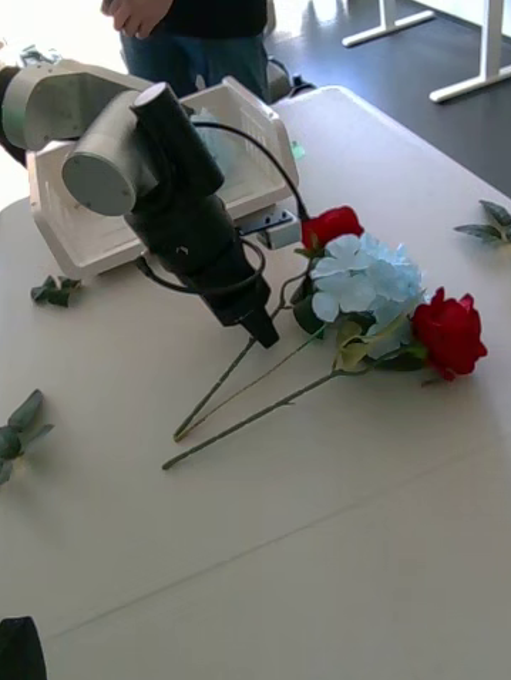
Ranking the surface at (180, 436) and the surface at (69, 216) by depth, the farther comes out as the surface at (69, 216).
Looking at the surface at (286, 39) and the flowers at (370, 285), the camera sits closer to the flowers at (370, 285).
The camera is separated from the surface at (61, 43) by 396.1 centimetres.
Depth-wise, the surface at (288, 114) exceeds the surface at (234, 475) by 55.9 centimetres.
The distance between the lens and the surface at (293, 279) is 72.2 centimetres.
